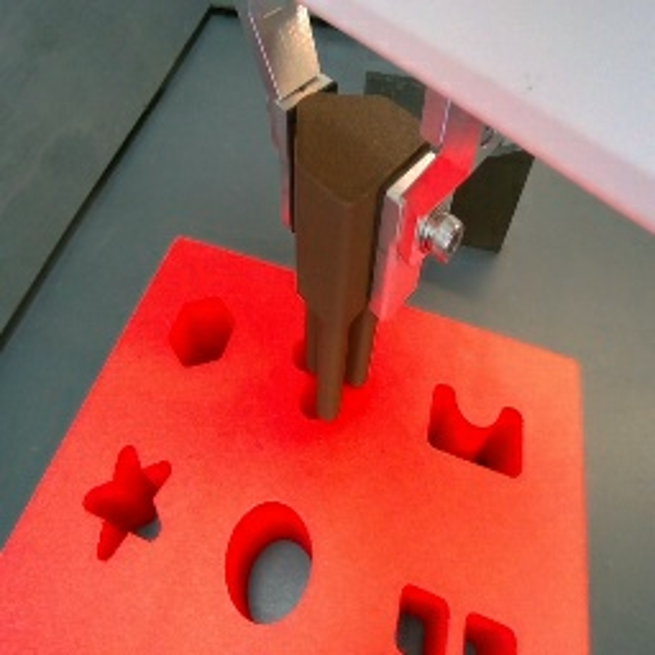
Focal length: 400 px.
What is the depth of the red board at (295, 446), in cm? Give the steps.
Actual size ≈ 24.2 cm
Opposite edges: (60, 446), (582, 446)
Size in the image = 582 - 60 = 522 px
Depth = focal length · actual size / size in the image = 400 · 24.2 / 522 = 18.5 cm
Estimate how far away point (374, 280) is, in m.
0.138
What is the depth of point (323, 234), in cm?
12.7
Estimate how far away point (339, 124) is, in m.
0.127
